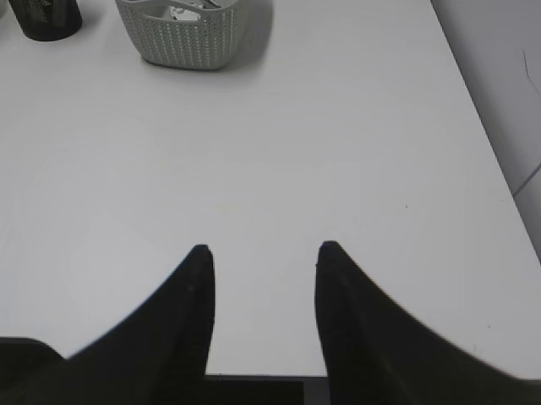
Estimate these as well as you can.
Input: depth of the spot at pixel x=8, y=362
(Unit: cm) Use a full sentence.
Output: The spot at pixel x=8, y=362 is at a depth of 31.0 cm.
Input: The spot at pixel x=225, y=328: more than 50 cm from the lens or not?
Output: Nope
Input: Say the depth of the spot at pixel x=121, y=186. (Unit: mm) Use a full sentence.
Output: The spot at pixel x=121, y=186 has a depth from the camera of 410 mm.
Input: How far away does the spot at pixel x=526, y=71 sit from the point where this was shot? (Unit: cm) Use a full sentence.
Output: The camera is separated from the spot at pixel x=526, y=71 by 43.7 cm.
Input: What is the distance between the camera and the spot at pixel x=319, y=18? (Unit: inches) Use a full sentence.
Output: The camera is separated from the spot at pixel x=319, y=18 by 24.1 in.
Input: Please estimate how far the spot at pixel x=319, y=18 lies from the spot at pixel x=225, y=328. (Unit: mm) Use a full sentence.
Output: The 3D distance between the spot at pixel x=319, y=18 and the spot at pixel x=225, y=328 comes to 468 mm.
